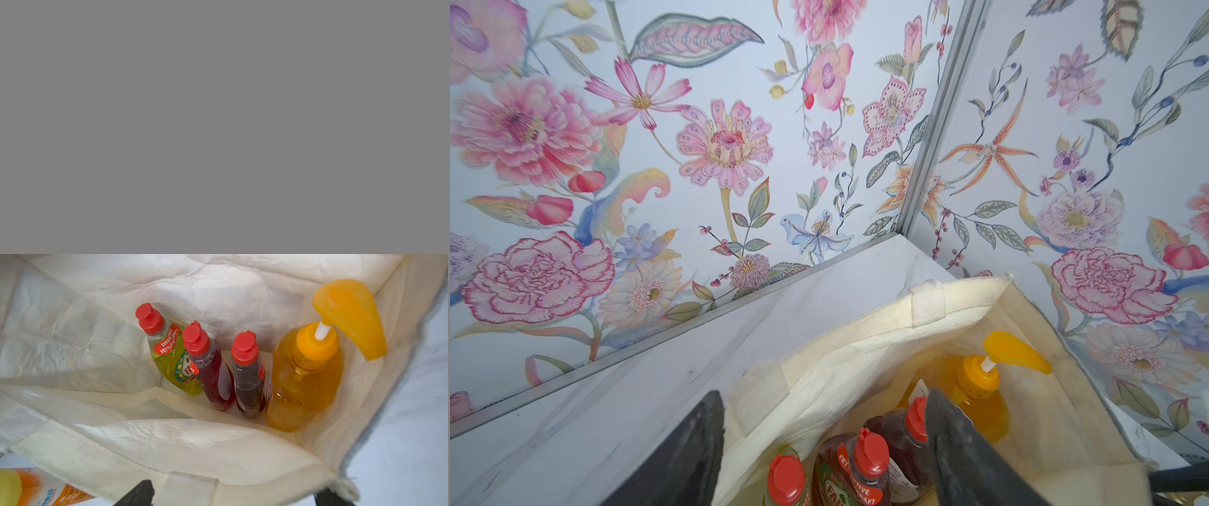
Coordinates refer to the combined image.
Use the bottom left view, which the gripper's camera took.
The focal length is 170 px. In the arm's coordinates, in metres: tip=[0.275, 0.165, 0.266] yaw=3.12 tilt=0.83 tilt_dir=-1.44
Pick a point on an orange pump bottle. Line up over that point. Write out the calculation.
Orange pump bottle: at (303, 375)
Going straight down, the gripper lands at: (254, 471)
Error right in the picture ≈ 0.060 m
Error up in the picture ≈ 0.089 m
Picture right, in the arm's axes = (cos(yaw), sin(yaw)) = (cos(3.12), sin(3.12)) = (-1.000, 0.022)
Picture up, in the arm's axes = (-sin(yaw), cos(yaw)) = (-0.022, -1.000)
Move = error right · picture right + error up · picture up = 0.060 · (-1.000, 0.022) + 0.089 · (-0.022, -1.000) = (-0.062, -0.088) m
New position = tip + move = (0.275, 0.165) + (-0.062, -0.088) = (0.213, 0.077) m
Length of the move = √((-0.062)² + (-0.088)²) = 0.108 m
Lined up already (within 0.02 m)? 0.108 ≥ 0.02, so no
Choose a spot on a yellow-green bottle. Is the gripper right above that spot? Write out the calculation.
Yellow-green bottle: at (172, 357)
Going straight down, the gripper lands at: (254, 471)
Error right in the picture ≈ -0.112 m
Error up in the picture ≈ 0.153 m
Picture right, in the arm's axes = (cos(yaw), sin(yaw)) = (cos(3.12), sin(3.12)) = (-1.000, 0.022)
Picture up, in the arm's axes = (-sin(yaw), cos(yaw)) = (-0.022, -1.000)
Move = error right · picture right + error up · picture up = -0.112 · (-1.000, 0.022) + 0.153 · (-0.022, -1.000) = (0.109, -0.155) m
New position = tip + move = (0.275, 0.165) + (0.109, -0.155) = (0.384, 0.010) m
Length of the move = √(0.109² + (-0.155)²) = 0.189 m
Lined up (within 0.02 m)? 0.189 ≥ 0.02, so no
